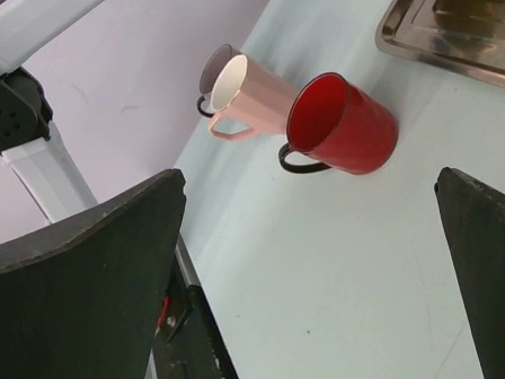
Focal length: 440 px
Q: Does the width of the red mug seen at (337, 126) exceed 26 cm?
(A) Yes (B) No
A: (B)
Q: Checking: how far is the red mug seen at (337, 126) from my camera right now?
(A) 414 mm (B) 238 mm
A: (A)
